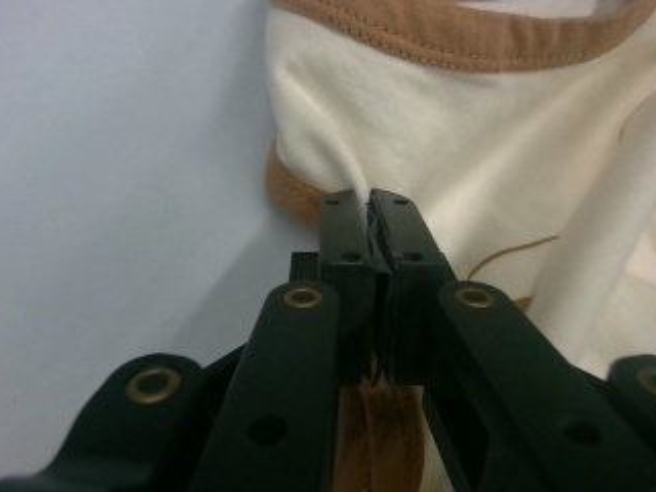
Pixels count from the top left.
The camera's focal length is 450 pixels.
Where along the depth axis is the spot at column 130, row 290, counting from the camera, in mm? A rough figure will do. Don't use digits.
One hundred six millimetres
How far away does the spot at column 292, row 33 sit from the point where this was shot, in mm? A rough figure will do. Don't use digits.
One hundred twenty-one millimetres
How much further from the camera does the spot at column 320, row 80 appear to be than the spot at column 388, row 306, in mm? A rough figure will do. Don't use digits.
Thirty millimetres
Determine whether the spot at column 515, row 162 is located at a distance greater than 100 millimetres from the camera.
Yes
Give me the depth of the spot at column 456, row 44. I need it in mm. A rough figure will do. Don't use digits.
One hundred twenty-six millimetres
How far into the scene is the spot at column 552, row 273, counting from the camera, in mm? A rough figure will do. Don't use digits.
One hundred eighteen millimetres
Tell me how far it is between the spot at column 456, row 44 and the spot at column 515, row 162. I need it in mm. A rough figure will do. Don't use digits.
Thirty-eight millimetres
